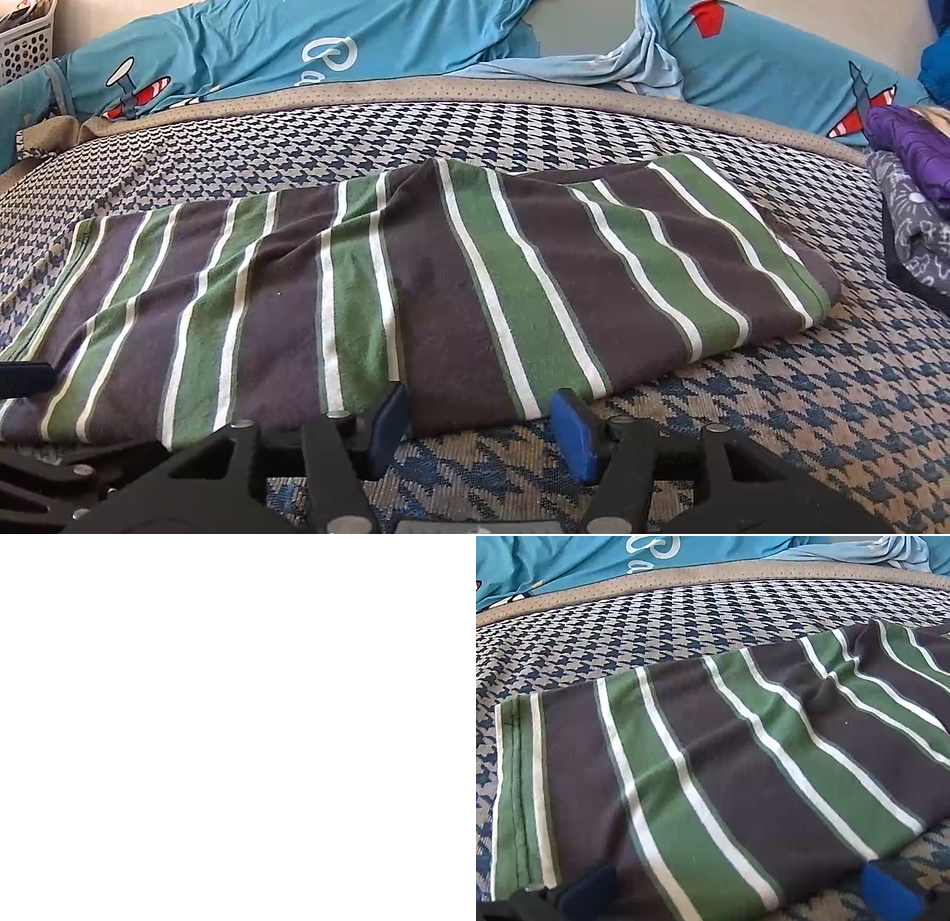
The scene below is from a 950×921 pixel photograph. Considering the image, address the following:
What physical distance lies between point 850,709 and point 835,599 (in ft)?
0.809

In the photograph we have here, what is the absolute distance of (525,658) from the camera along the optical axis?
1.145 ft

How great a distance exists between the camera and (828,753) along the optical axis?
0.633 ft

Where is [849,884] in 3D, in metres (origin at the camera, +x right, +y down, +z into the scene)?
(0.055, 0.062, 0.136)

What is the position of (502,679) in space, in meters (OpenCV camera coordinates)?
(-0.200, -0.053, 0.319)

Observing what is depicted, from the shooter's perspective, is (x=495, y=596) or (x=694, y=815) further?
(x=495, y=596)

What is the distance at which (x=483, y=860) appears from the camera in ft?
0.507

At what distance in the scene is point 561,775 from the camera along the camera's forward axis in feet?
0.633

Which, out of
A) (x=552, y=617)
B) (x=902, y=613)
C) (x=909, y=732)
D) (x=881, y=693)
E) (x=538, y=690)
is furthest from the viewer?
(x=552, y=617)

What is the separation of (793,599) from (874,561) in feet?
0.679

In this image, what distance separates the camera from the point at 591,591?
1.565 ft

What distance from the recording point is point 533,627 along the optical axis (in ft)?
1.365

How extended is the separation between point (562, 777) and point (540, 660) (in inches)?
7.61

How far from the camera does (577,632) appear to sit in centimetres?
38.3

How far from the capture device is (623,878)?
14.0 cm

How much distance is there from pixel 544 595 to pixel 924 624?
487 mm

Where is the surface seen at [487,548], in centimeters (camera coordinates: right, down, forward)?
(-34.5, -28.6, 45.4)

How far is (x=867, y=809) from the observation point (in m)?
0.162

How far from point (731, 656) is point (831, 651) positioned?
77 millimetres

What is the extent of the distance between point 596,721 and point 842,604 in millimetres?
313

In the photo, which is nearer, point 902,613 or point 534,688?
point 534,688

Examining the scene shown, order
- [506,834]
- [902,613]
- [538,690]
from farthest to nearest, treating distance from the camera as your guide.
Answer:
[902,613], [538,690], [506,834]

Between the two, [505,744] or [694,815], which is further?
[505,744]
